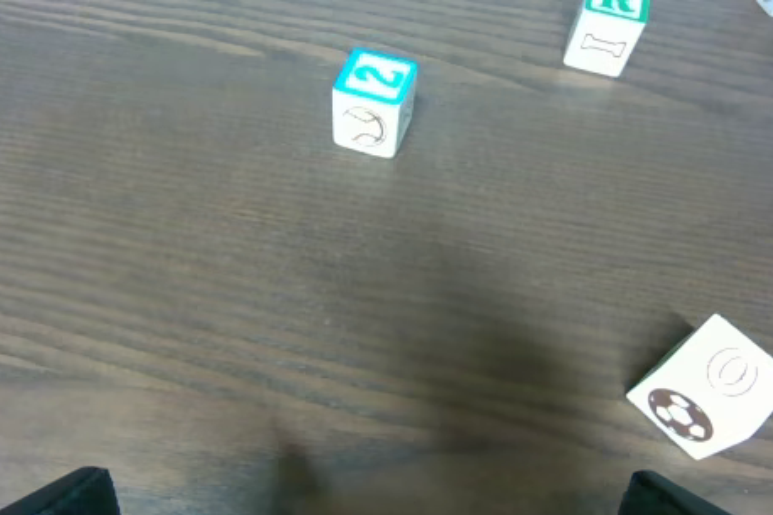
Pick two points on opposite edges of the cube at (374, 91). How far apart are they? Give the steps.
True span ≈ 4.0 cm
Edge pixels: (361, 150), (383, 55)
Span in pixels = sqrt((383 - 361)^2 + (150 - 55)^2) = 98 px
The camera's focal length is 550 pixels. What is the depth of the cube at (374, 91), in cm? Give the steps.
Depth = focal length * true span / span in pixels = 550 * 4.0 / 98 = 22.4 cm
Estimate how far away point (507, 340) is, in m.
0.204
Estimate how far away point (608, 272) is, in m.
0.220
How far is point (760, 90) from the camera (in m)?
0.276
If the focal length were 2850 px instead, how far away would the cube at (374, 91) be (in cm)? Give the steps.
Depth = focal length * true span / span in pixels = 2850 * 4.0 / 98 = 116.3 cm
